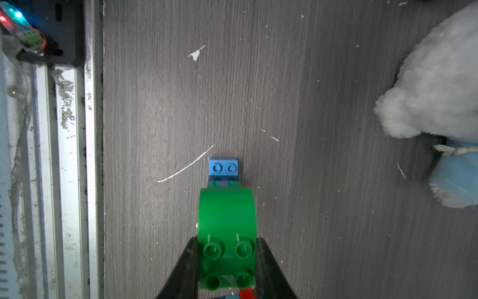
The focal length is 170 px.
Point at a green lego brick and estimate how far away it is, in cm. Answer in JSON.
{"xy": [226, 212], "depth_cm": 9.0}
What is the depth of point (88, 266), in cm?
21.0
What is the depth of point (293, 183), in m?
0.21
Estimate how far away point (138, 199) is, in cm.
20.3
